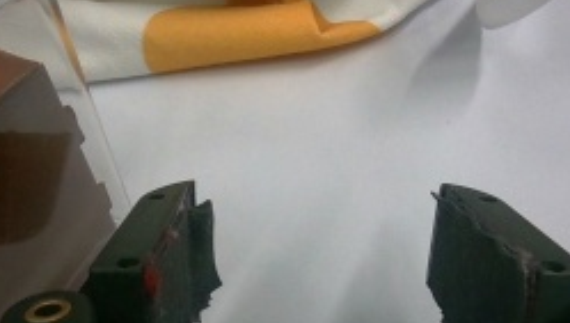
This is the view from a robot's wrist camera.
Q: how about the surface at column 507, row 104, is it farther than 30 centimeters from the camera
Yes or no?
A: No
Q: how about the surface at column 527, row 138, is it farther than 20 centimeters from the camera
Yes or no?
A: No
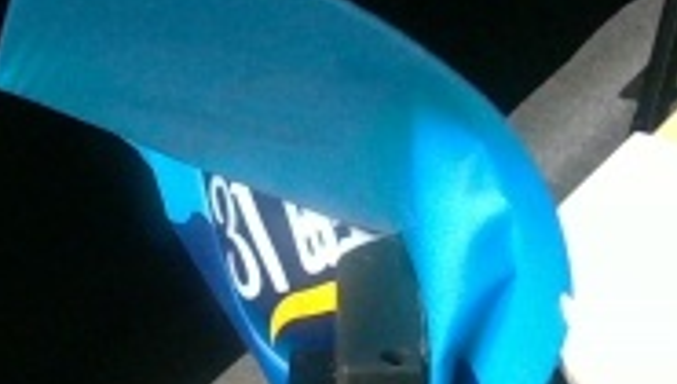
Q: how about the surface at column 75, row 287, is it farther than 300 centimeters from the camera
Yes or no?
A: No
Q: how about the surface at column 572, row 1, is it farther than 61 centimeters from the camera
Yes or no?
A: Yes
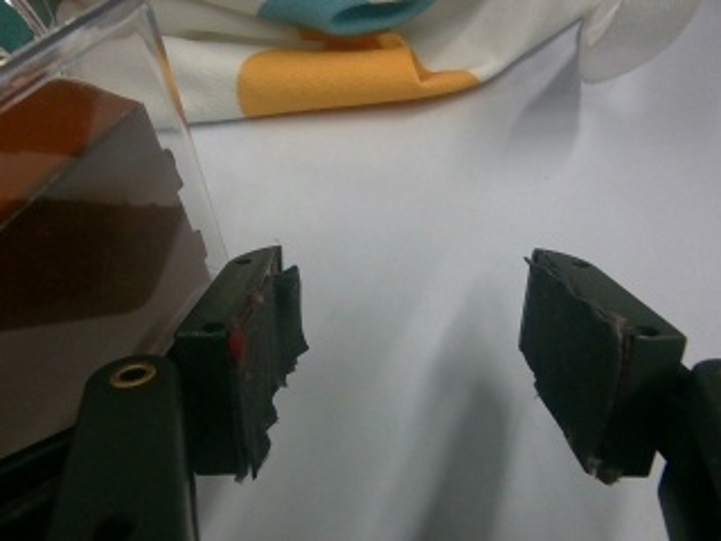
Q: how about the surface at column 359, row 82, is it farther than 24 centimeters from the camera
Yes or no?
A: No
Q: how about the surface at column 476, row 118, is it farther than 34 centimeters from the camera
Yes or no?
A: No
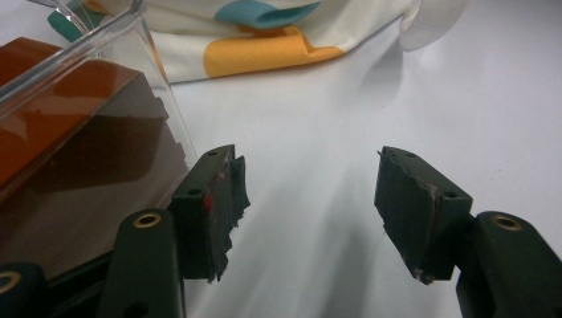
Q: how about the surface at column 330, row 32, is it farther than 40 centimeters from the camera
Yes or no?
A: No
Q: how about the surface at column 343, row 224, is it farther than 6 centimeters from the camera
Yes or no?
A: Yes
